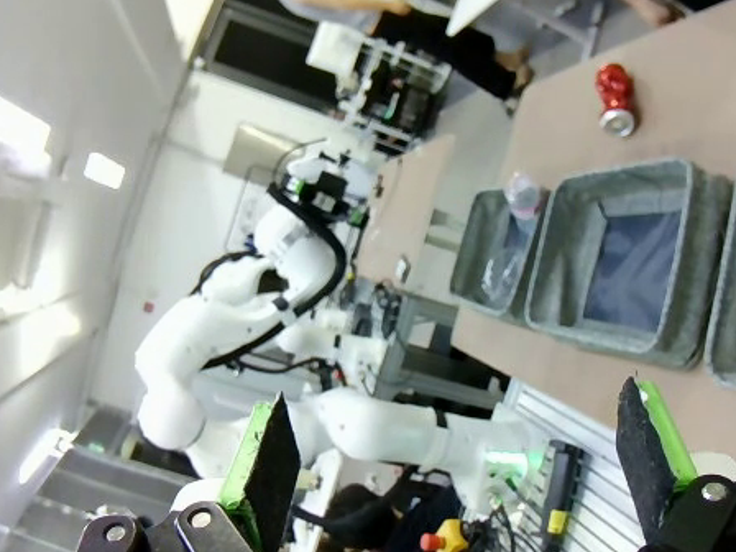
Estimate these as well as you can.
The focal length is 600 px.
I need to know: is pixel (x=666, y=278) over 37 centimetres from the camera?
Yes.

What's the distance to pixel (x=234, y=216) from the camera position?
Estimated at 587 centimetres.

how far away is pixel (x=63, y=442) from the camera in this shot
Estimated at 452 centimetres.

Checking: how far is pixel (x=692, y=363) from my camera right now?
Depth: 59 centimetres.

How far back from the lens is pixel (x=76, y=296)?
That's 427 centimetres.

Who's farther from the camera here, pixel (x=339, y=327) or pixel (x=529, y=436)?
It would be pixel (x=339, y=327).

